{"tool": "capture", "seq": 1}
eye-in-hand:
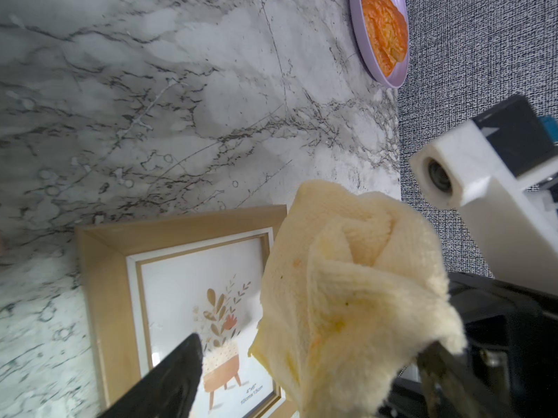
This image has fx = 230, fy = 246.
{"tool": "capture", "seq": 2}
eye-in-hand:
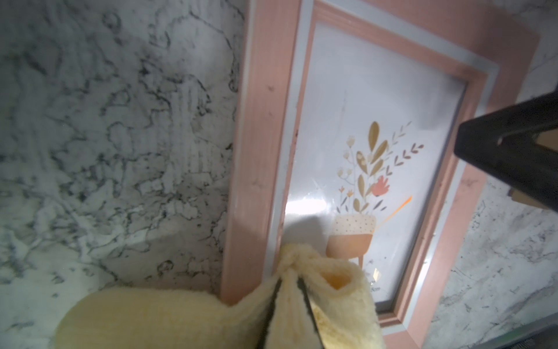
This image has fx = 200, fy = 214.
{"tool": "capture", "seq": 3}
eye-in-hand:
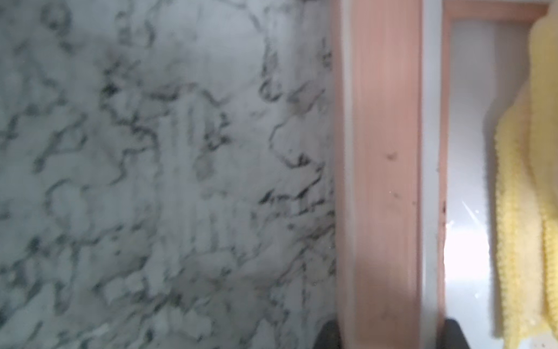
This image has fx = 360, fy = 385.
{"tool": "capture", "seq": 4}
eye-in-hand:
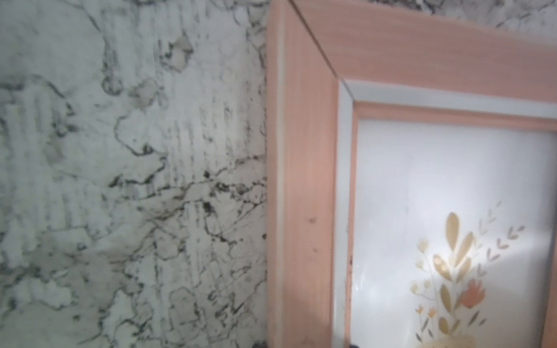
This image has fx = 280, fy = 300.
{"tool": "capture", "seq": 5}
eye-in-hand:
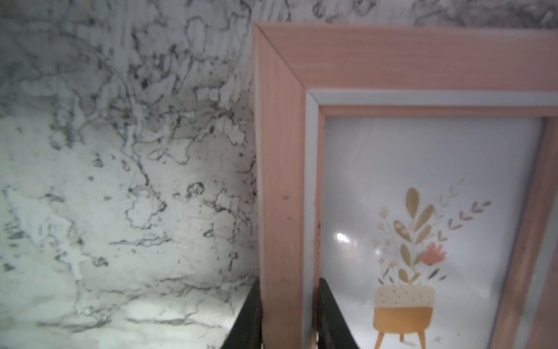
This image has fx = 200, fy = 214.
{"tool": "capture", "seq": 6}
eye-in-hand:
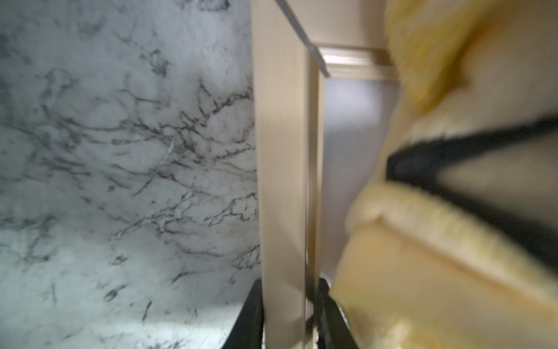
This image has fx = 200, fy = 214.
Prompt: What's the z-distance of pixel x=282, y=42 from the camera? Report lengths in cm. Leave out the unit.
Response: 6.0

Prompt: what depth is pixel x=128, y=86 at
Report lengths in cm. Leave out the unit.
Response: 6.9

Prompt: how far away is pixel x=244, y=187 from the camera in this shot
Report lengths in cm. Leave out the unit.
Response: 8.5

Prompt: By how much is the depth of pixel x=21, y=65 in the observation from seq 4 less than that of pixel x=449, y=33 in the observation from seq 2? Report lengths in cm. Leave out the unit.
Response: 2.0

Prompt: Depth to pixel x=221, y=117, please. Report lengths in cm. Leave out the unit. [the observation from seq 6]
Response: 7.7

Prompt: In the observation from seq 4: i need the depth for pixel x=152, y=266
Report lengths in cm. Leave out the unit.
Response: 7.9

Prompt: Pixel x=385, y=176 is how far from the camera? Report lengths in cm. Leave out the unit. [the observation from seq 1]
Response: 41.5

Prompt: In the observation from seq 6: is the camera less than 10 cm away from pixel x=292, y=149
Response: Yes

